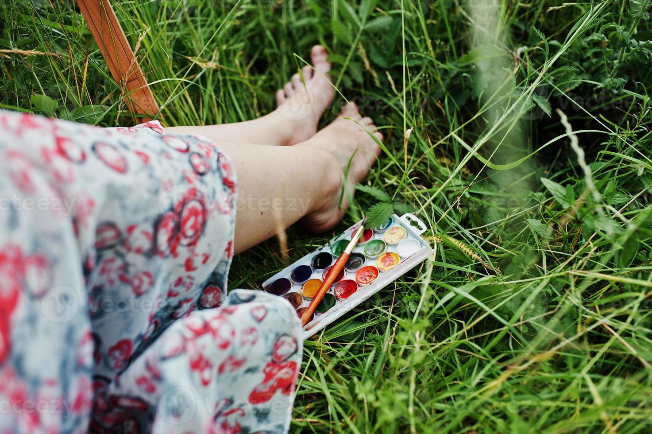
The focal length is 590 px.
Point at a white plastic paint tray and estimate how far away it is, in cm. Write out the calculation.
Pixel: (361, 290)
Opposite edges: (279, 296), (425, 229)
Size in pixels = √((425 - 279)² + (296 - 229)²) = 161 px
True size ≈ 18.5 cm
Depth = focal length × true size / size in pixels = 590 × 18.5 / 161 = 67.8 cm
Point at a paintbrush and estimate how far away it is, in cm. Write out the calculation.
Pixel: (332, 273)
Opposite edges: (302, 323), (365, 217)
Size in pixels = √((365 - 302)² + (323 - 217)²) = 123 px
True size ≈ 14.5 cm
Depth = focal length × true size / size in pixels = 590 × 14.5 / 123 = 69.6 cm
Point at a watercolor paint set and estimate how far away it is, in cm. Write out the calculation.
Pixel: (357, 271)
Opposite edges: (287, 300), (425, 229)
Size in pixels = √((425 - 287)² + (300 - 229)²) = 155 px
True size ≈ 18.6 cm
Depth = focal length × true size / size in pixels = 590 × 18.6 / 155 = 70.8 cm
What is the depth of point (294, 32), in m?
0.963
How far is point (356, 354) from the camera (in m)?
0.665
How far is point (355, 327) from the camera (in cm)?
67.3
